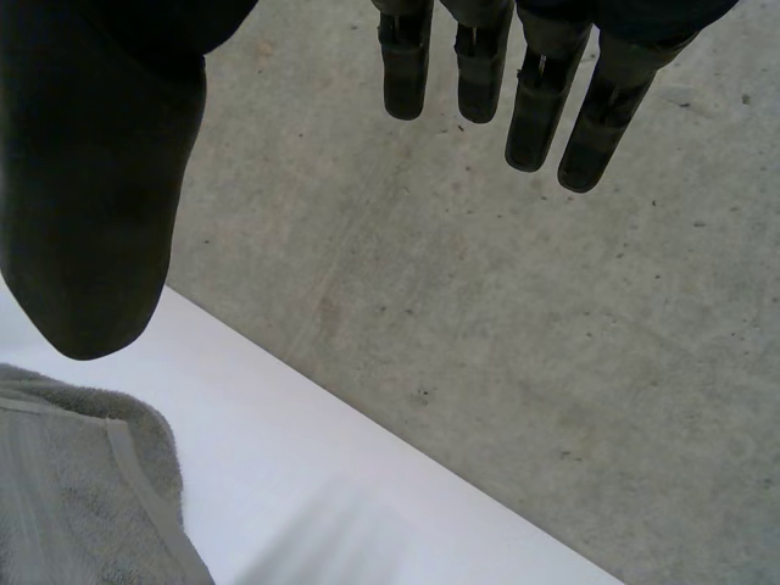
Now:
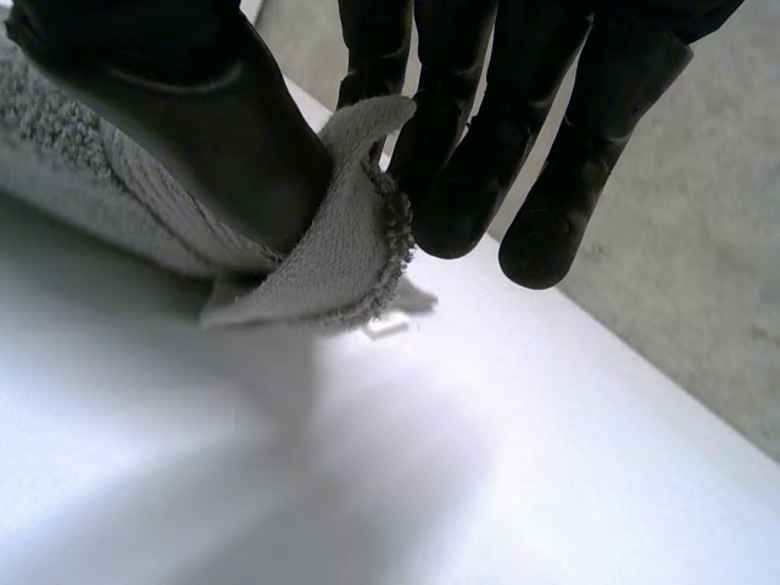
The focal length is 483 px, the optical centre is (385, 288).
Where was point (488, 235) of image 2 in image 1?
[320, 391]
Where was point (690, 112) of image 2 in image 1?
[478, 268]
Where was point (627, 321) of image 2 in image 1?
[460, 456]
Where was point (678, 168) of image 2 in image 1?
[477, 316]
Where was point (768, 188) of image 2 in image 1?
[547, 330]
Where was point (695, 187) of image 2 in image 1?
[493, 332]
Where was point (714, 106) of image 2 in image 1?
[495, 263]
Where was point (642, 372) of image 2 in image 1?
[480, 512]
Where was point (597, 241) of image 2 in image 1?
[422, 385]
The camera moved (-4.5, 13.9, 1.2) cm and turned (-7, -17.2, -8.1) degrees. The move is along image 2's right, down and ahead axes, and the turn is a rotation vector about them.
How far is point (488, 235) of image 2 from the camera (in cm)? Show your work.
Same point in image 1: (320, 391)
Lens distortion: small
With the camera's turn undone = (320, 391) rotated by (7, 17.2, 8.1) degrees = (456, 331)
Disparity in y = 331 - 235 = 96 px
Pixels from centre = 331 - 288 = 43 px
Depth = (focal length × move down - pixels from centre × move ahead) / disparity = (483 × 13.9 - 43 × 1.2) / 96 = (6713.7 - 51.6) / 96 = 6662.1 / 96 = 69.4 cm
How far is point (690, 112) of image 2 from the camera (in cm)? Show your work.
Same point in image 1: (478, 268)
Lens distortion: small
With the camera's turn undone = (478, 268) rotated by (7, 17.2, 8.1) degrees = (652, 229)
Disparity in y = 229 - 112 = 117 px
Pixels from centre = 229 - 288 = -59 px
Depth = (focal length × move down - pixels from centre × move ahead) / disparity = (483 × 13.9 - (-59) × 1.2) / 117 = (6713.7 - (-70.8)) / 117 = 6784.5 / 117 = 58.0 cm
